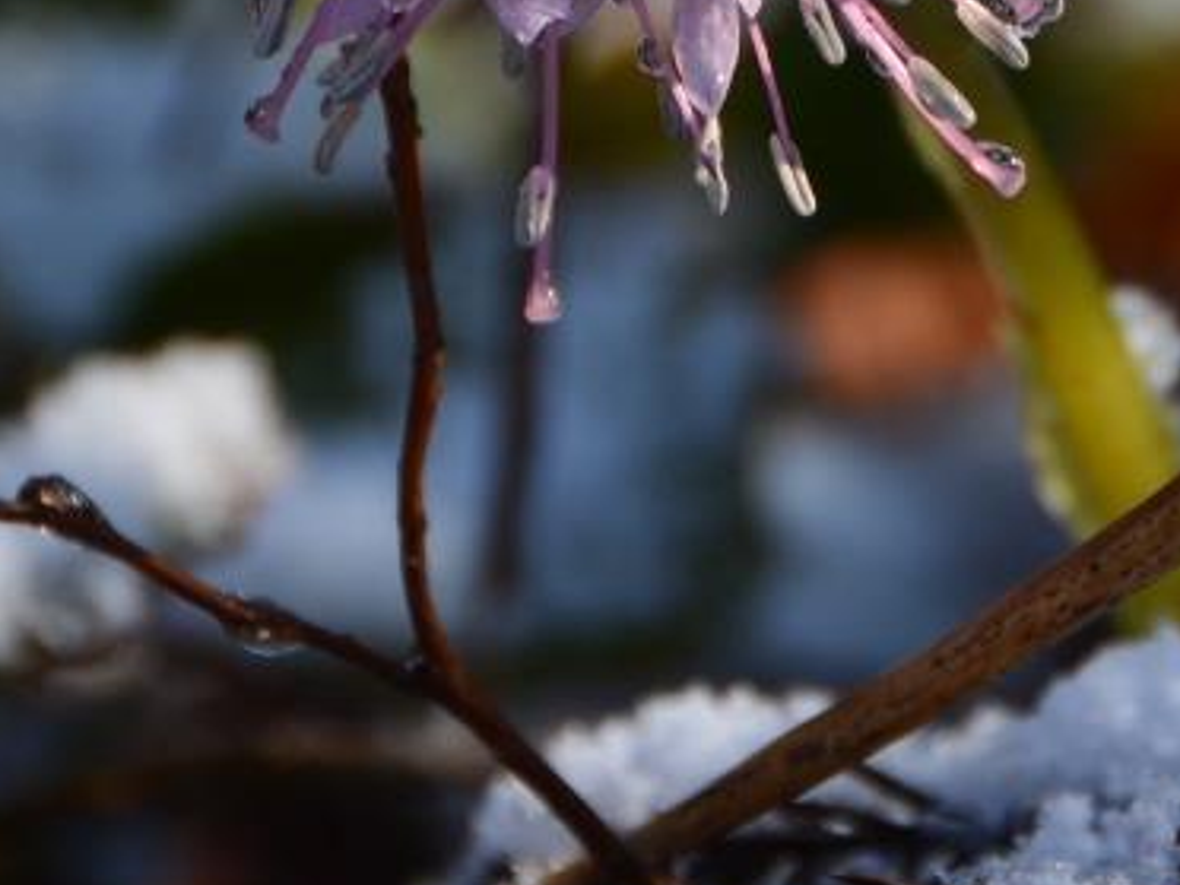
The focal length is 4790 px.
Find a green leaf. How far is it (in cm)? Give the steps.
Pixel: (1064, 331)
Endpoints: (940, 26), (1172, 620)
Size in pixels = sqrt((1172 - 940)**2 + (620 - 26)**2) = 638 px
True size ~ 2.8 cm
Depth = focal length * true size / size in pixels = 4790 * 2.8 / 638 = 21.0 cm
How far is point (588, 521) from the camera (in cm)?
32.2
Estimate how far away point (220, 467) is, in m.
0.243
